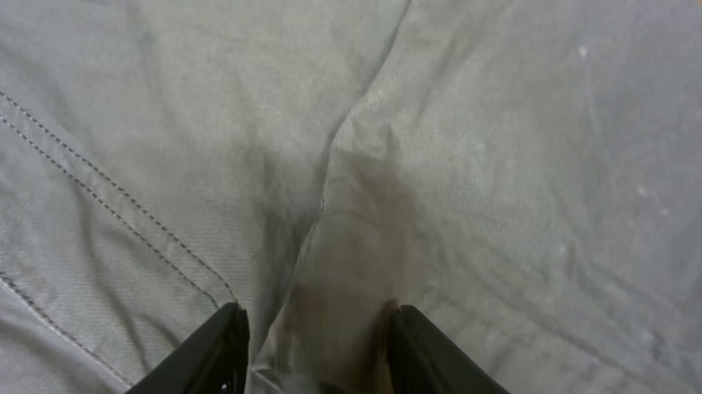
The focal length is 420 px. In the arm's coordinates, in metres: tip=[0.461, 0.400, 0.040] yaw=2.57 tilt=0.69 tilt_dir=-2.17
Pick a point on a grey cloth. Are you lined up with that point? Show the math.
Grey cloth: at (313, 130)
Spot straight below the gripper: (314, 315)
Offset right in the image ≈ 0.000 m
Offset up in the image ≈ 0.063 m
Image right, in the arm's axes = (cos(yaw), sin(yaw)) = (cos(2.57), sin(2.57)) = (-0.841, 0.541)
Image up, in the arm's axes = (-sin(yaw), cos(yaw)) = (-0.541, -0.841)
Move = offset right × image right + offset up × image up = 0.000 × (-0.841, 0.541) + 0.063 × (-0.541, -0.841) = (-0.034, -0.053) m
Target = tip + move = (0.461, 0.400) + (-0.034, -0.053) = (0.427, 0.347) m
Distance to move = √((-0.034)² + (-0.053)²) = 0.063 m
Lined up (within 0.02 m)? 0.063 ≥ 0.02, so no
